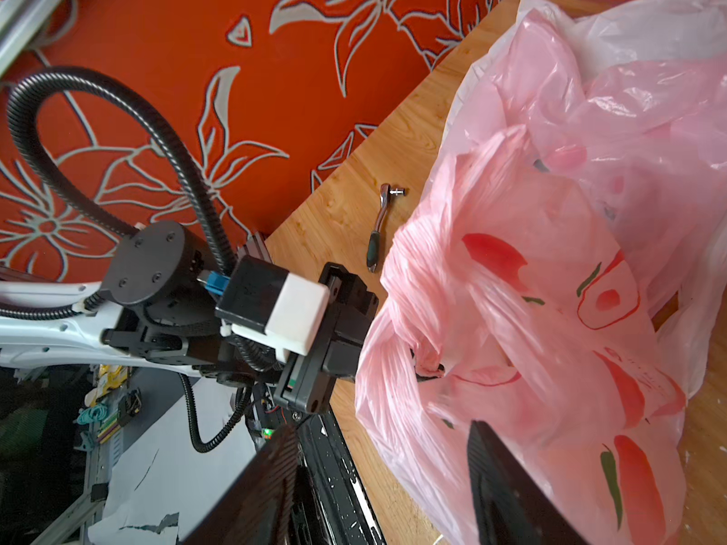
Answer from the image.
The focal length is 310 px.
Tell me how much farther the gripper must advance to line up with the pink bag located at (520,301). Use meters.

0.06

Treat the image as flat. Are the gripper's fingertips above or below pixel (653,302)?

below

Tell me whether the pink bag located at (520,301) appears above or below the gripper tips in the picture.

above

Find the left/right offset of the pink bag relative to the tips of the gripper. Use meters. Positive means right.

0.06

